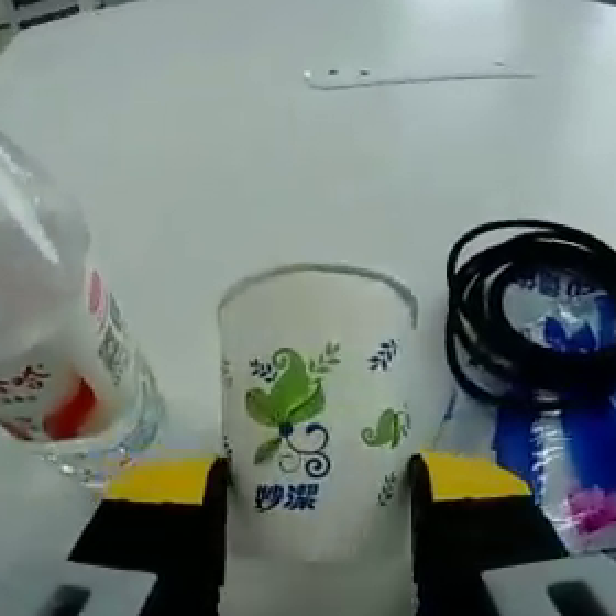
From the image, the width of the paper cup is estimated at 0.05 meters.
Along the camera's viewing axis, the paper cup is 0.11 meters out.
